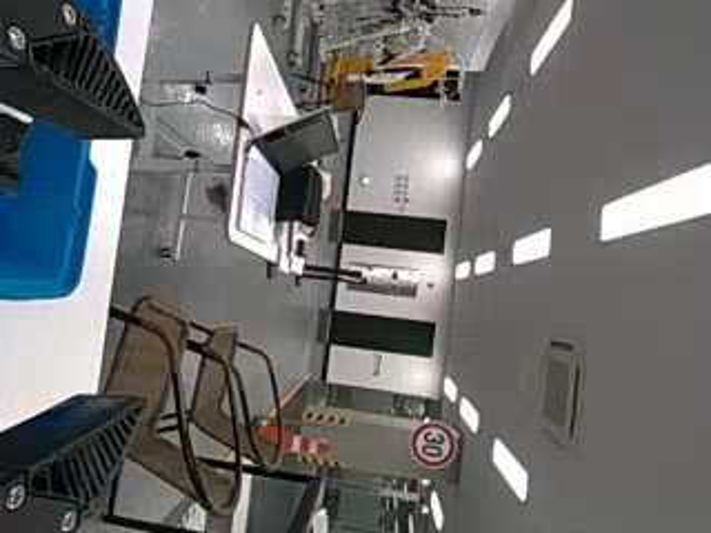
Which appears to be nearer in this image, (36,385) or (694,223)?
(36,385)

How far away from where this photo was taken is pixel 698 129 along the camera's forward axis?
2.82 meters

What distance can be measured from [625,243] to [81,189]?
3735 millimetres

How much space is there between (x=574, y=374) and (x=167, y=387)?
342.2cm

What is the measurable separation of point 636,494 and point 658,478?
0.26m

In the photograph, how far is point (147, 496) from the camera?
257.0cm

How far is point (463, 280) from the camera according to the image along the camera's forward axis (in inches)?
355.61

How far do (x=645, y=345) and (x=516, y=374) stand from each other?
8.649 feet

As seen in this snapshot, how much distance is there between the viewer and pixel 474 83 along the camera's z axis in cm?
859.9

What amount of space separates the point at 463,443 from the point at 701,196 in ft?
20.26

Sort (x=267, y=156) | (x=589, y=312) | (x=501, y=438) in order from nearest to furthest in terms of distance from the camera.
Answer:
(x=267, y=156) < (x=589, y=312) < (x=501, y=438)

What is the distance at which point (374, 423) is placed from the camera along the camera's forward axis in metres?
8.11

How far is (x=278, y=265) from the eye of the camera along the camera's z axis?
181.8 centimetres

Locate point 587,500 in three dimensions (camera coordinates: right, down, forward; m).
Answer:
(1.650, 1.682, 3.576)

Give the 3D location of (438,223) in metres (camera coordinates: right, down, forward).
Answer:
(1.510, -0.803, 9.079)

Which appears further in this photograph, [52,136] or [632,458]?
[632,458]

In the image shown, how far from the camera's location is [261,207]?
1458 millimetres

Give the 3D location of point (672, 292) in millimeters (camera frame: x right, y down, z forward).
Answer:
(1805, 147, 2897)

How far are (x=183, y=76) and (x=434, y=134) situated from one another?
6806mm

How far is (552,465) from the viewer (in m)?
4.27

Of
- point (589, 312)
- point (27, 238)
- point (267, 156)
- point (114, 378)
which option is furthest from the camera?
point (589, 312)

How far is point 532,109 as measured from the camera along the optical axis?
6.17m

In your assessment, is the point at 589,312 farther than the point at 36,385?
Yes
